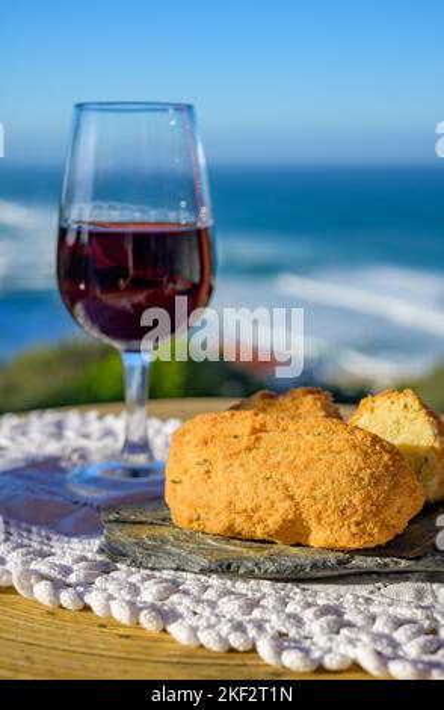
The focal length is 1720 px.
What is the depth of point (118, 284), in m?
0.693
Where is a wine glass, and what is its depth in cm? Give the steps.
Pixel: (133, 248)
Opposite edges: (121, 484), (139, 103)
Apparent size = sqrt((139 - 121)**2 + (484 - 103)**2) = 381 px
Actual size ~ 15.5 cm
Distance = focal length * actual size / apparent size = 1720 * 15.5 / 381 = 70.0 cm
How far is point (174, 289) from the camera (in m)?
0.696
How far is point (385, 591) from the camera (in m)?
0.572
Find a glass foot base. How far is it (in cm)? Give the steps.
Pixel: (117, 479)
Opposite edges: (67, 481), (162, 476)
Apparent size = sqrt((162 - 67)**2 + (481 - 476)**2) = 95 px
Actual size ~ 3.9 cm
Distance = focal length * actual size / apparent size = 1720 * 3.9 / 95 = 70.6 cm
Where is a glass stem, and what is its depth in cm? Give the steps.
Pixel: (136, 411)
Opposite edges: (135, 352), (135, 473)
Apparent size = 473 - 352 = 121 px
Actual size ~ 5.1 cm
Distance = focal length * actual size / apparent size = 1720 * 5.1 / 121 = 72.5 cm
